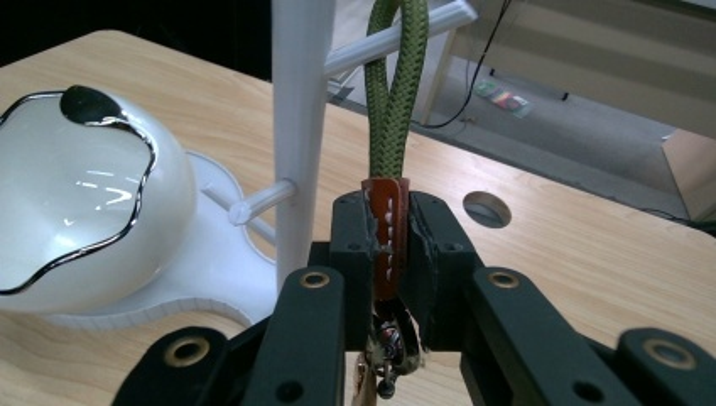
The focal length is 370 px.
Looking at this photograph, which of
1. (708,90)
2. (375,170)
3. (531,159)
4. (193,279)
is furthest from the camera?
(531,159)

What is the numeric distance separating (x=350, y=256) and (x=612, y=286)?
34.2 centimetres

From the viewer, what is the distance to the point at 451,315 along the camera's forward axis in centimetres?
7.9

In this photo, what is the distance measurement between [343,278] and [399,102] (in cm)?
4.5

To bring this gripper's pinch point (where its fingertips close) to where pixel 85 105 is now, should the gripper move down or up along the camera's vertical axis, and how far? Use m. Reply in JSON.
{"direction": "up", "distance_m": 0.060}

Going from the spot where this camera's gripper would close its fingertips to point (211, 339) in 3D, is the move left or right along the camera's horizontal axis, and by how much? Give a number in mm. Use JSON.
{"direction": "left", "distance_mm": 33}

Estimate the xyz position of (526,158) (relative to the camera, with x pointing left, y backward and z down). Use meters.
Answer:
(-0.741, -1.607, -0.194)

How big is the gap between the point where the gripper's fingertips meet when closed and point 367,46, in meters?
0.055

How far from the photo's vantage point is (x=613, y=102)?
1302 millimetres

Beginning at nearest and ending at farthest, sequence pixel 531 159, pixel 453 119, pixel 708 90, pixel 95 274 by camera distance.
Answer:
pixel 95 274
pixel 708 90
pixel 531 159
pixel 453 119

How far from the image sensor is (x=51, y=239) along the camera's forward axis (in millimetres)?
248

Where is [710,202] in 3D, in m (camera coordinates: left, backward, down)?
(-1.396, -1.443, -0.001)

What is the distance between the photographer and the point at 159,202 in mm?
200

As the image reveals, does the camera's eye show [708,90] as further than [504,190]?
Yes

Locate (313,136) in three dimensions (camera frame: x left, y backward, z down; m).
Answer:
(0.017, -0.143, -0.026)

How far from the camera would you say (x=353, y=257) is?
76 mm

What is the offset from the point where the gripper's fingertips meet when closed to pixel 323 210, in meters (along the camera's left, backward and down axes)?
(0.039, -0.221, 0.001)

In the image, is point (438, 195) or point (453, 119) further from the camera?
point (453, 119)

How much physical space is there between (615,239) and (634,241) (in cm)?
2.0

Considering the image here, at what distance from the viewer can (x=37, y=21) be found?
980 millimetres

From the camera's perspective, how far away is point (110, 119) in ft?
0.663

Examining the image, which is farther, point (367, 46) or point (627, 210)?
point (627, 210)

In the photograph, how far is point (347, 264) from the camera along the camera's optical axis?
7.6 centimetres

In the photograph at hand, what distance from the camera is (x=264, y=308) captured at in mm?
248

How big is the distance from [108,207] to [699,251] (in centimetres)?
53.9

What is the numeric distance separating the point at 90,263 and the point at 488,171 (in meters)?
0.365

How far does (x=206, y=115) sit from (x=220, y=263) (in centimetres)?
20.7
